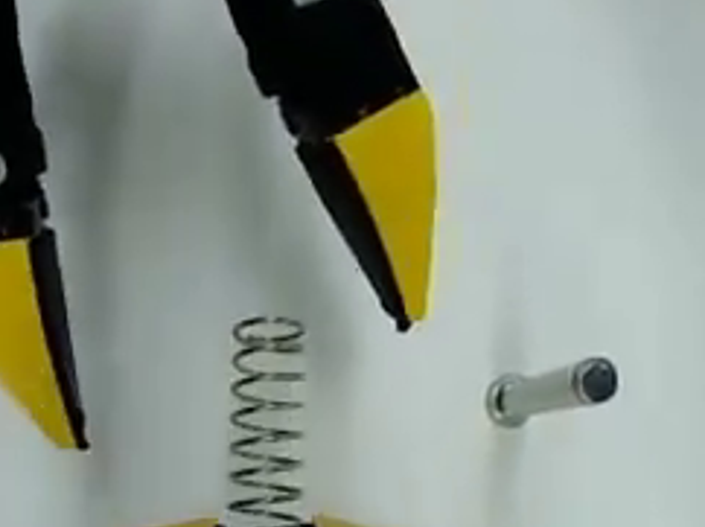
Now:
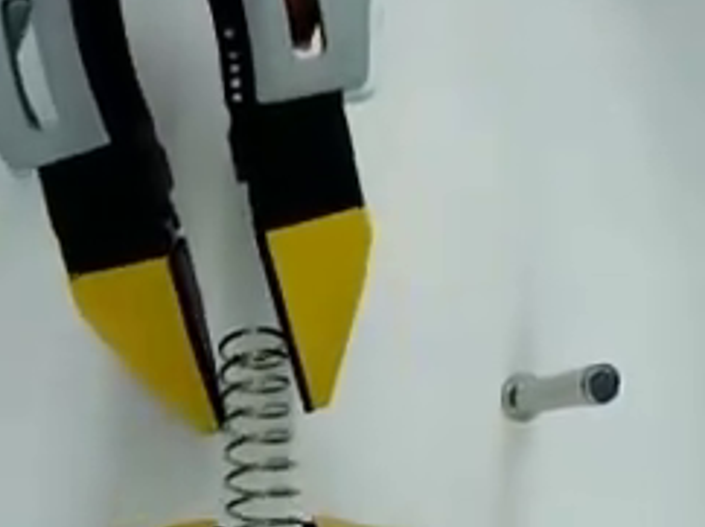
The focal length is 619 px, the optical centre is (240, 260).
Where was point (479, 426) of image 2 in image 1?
[467, 430]
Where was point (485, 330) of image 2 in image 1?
[467, 325]
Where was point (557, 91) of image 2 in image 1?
[539, 70]
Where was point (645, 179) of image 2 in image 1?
[636, 159]
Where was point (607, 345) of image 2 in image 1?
[602, 337]
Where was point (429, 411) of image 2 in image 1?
[409, 415]
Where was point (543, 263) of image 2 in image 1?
[529, 251]
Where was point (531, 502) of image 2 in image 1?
[525, 510]
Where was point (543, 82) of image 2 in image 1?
[523, 61]
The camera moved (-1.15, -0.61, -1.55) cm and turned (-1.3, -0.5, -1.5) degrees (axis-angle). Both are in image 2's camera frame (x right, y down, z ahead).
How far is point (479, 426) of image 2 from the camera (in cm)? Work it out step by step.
In image 1: (467, 430)
Lens distortion: too large to triangulate
Estimated depth ≈ 19.5 cm
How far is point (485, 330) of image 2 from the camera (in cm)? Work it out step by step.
In image 1: (467, 325)
Lens distortion: too large to triangulate
Estimated depth ≈ 20.5 cm
